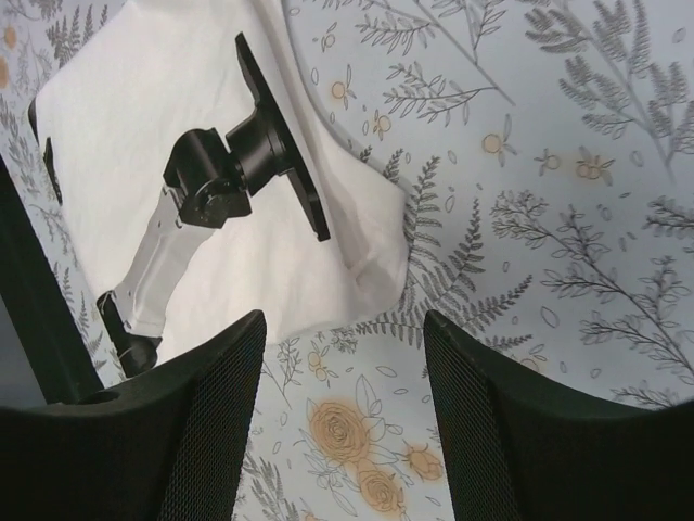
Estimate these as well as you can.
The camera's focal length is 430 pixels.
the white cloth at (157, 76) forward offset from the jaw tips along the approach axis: 17.9 cm
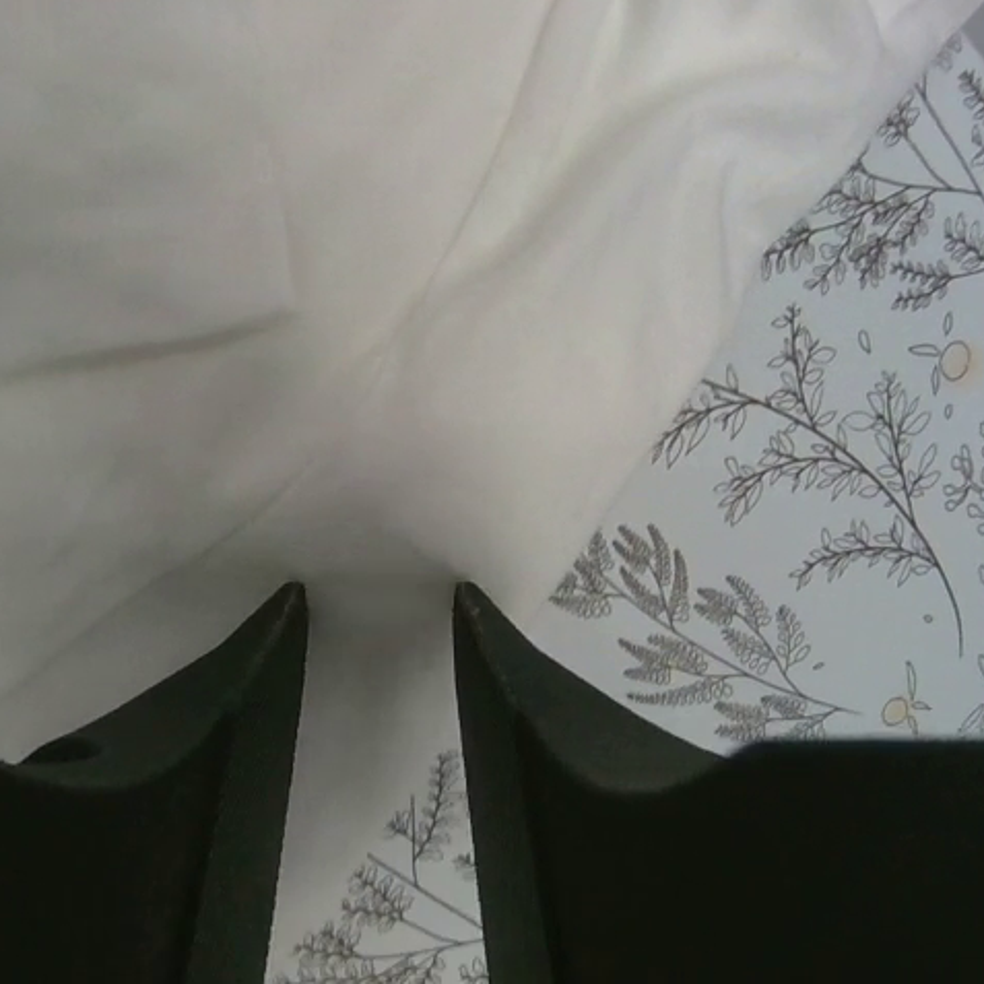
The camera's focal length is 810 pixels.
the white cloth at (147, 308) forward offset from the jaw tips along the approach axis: 2.3 cm
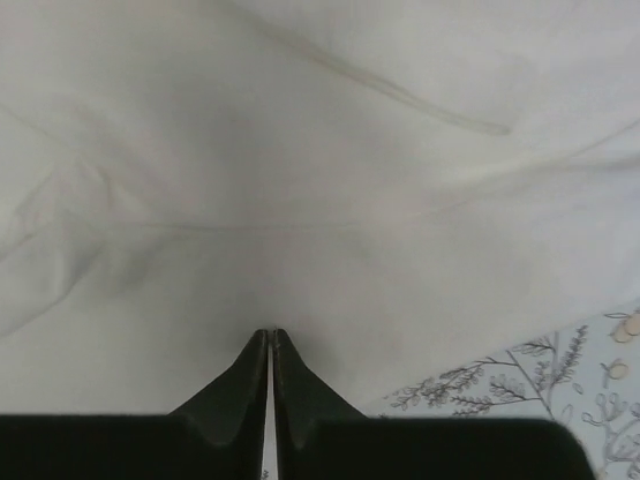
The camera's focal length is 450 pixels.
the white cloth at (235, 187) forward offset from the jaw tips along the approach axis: 2.9 cm
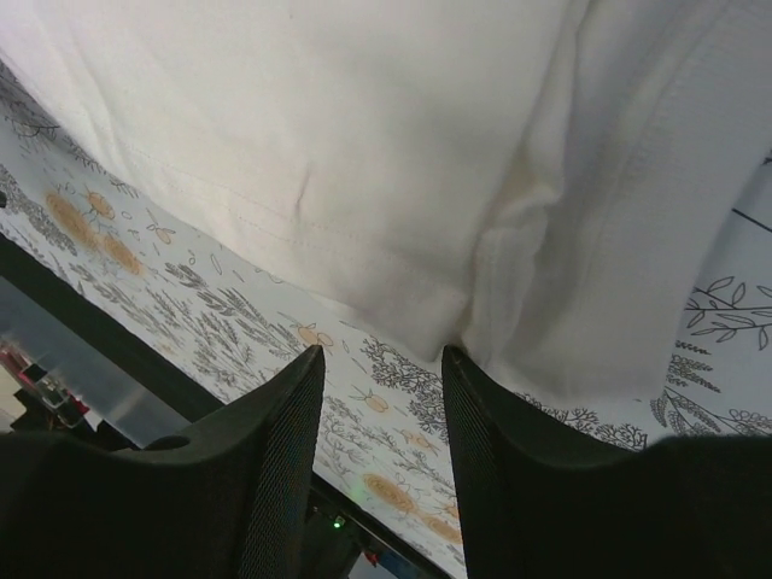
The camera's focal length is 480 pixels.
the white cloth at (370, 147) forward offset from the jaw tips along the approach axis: 2.3 cm
